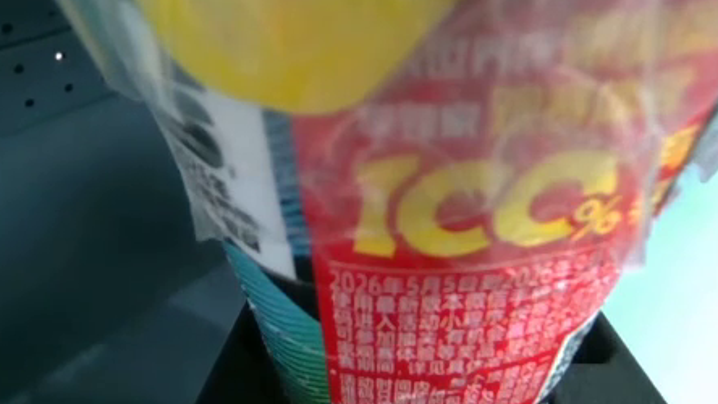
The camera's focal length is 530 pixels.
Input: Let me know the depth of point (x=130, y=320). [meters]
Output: 0.25
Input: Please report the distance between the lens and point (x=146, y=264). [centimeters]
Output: 28
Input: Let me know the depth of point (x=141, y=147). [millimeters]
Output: 329
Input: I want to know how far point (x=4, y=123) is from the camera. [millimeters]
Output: 304
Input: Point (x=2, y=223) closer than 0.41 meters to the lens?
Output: yes
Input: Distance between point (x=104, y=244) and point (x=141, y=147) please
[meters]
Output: 0.08
